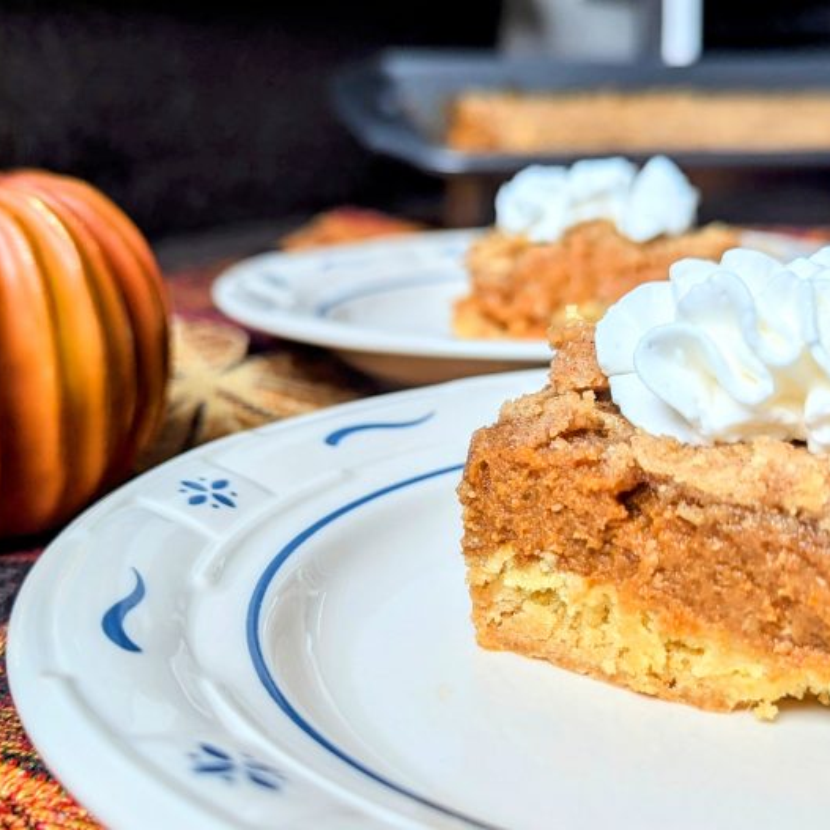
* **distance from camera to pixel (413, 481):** 30.6 centimetres
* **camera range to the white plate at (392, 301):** 45.7 centimetres
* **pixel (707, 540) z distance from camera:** 25.7 centimetres
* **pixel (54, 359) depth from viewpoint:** 29.9 centimetres
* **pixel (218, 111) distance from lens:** 67.7 centimetres
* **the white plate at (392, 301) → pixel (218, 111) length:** 24.5 centimetres
